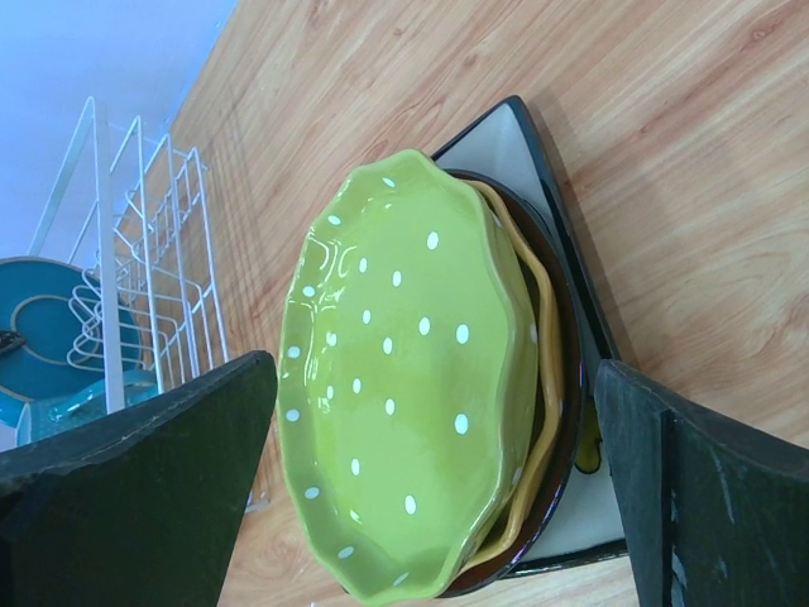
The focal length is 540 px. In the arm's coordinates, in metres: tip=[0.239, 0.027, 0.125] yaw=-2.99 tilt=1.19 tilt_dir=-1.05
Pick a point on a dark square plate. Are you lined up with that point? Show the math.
Dark square plate: at (518, 144)
Spot straight below the gripper: (516, 370)
Gap right in the image ≈ -0.036 m
Gap up in the image ≈ 0.110 m
Image right, in the arm's axes = (cos(yaw), sin(yaw)) = (cos(-2.99), sin(-2.99)) = (-0.989, -0.151)
Image up, in the arm's axes = (-sin(yaw), cos(yaw)) = (0.151, -0.989)
Move = gap right · image right + gap up · image up = -0.036 · (-0.989, -0.151) + 0.110 · (0.151, -0.989) = (0.052, -0.103) m
Goal = tip + move = (0.239, 0.027) + (0.052, -0.103) = (0.291, -0.076) m
Length of the move = √(0.052² + (-0.103)²) = 0.115 m
Lined up (within 0.02 m)? 0.115 ≥ 0.02, so no
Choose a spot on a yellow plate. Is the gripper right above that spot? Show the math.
Yellow plate: at (547, 329)
Spot straight below the gripper: (516, 370)
Gap right in the image ≈ -0.002 m
Gap up in the image ≈ 0.015 m
Image right, in the arm's axes = (cos(yaw), sin(yaw)) = (cos(-2.99), sin(-2.99)) = (-0.989, -0.151)
Image up, in the arm's axes = (-sin(yaw), cos(yaw)) = (0.151, -0.989)
Move = gap right · image right + gap up · image up = -0.002 · (-0.989, -0.151) + 0.015 · (0.151, -0.989) = (0.004, -0.015) m
Goal = tip + move = (0.239, 0.027) + (0.004, -0.015) = (0.243, 0.012) m
Length of the move = √(0.004² + (-0.015)²) = 0.016 m
Lined up (within 0.02 m)? 0.016 < 0.02, so yes
